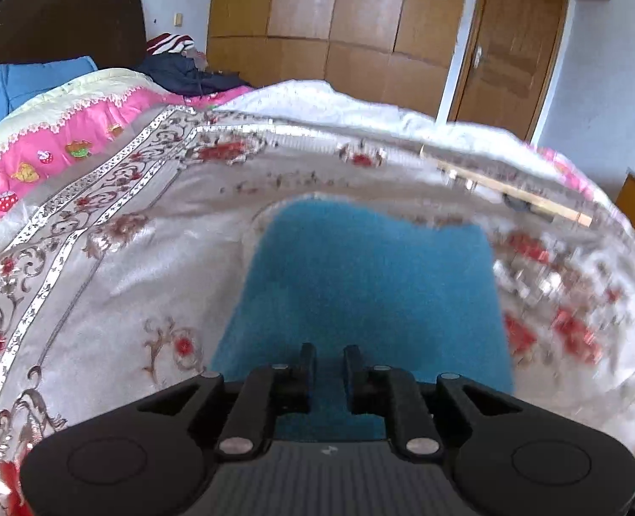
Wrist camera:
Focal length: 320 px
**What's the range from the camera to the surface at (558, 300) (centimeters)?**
33.4 cm from the camera.

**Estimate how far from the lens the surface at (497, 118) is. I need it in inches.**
Its depth is about 91.7 in.

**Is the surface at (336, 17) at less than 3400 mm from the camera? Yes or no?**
Yes

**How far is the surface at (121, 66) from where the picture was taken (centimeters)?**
80.1 cm, roughly.

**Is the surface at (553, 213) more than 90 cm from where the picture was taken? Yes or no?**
No

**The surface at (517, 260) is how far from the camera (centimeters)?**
37.5 cm, roughly.

